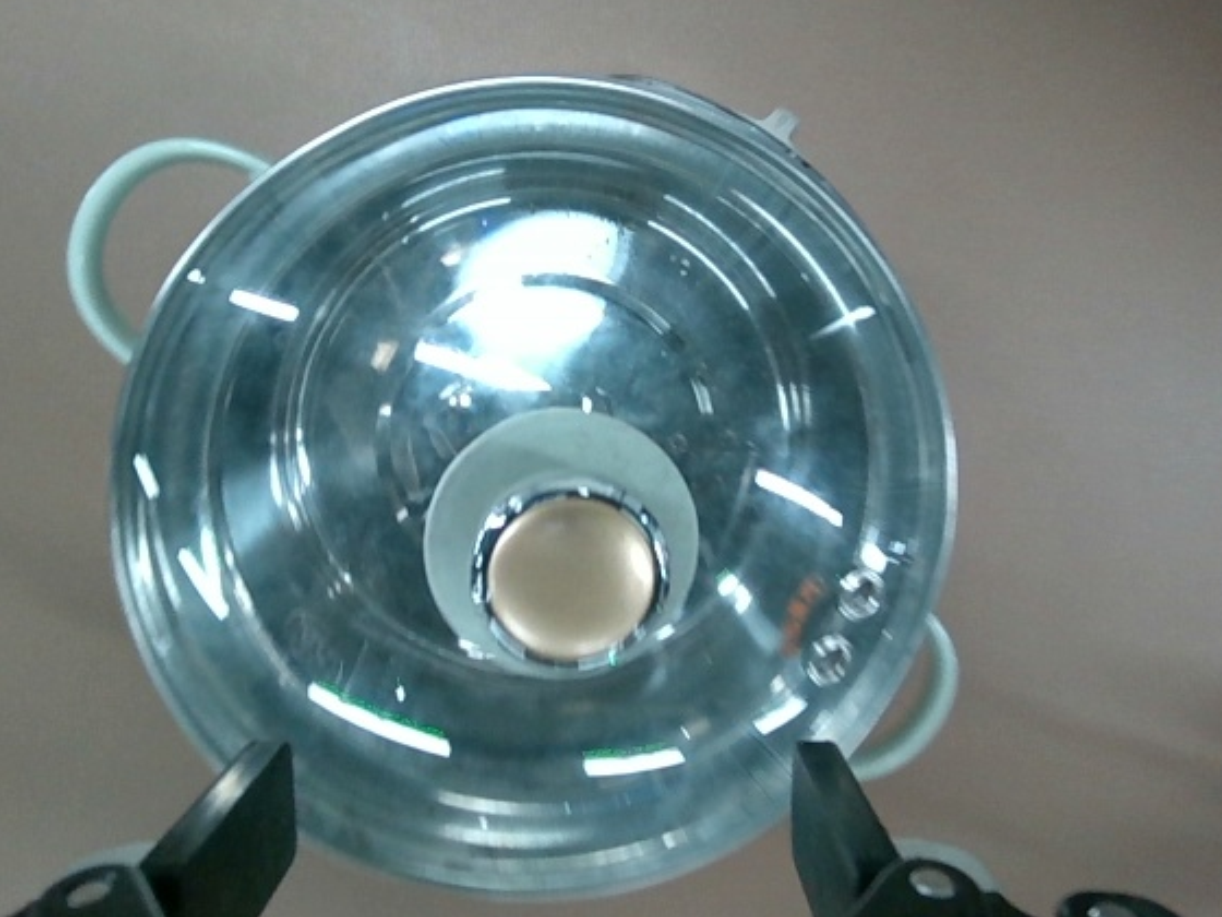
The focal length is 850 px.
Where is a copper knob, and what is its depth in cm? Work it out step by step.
Location: (568, 577)
Endpoints: (505, 629), (639, 522)
Span in pixels = √((639 - 505)² + (629 - 522)²) = 171 px
Physical span ≈ 3.9 cm
Distance from the camera = focal length × physical span / span in pixels = 850 × 3.9 / 171 = 19.4 cm
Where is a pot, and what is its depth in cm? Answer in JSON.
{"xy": [533, 496], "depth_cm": 19.3}
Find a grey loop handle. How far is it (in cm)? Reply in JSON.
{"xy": [92, 225], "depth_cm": 23.7}
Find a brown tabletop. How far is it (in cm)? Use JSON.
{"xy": [1116, 169], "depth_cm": 38.6}
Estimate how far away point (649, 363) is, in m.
0.343
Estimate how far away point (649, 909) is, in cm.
43.3
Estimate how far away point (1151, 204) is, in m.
0.390
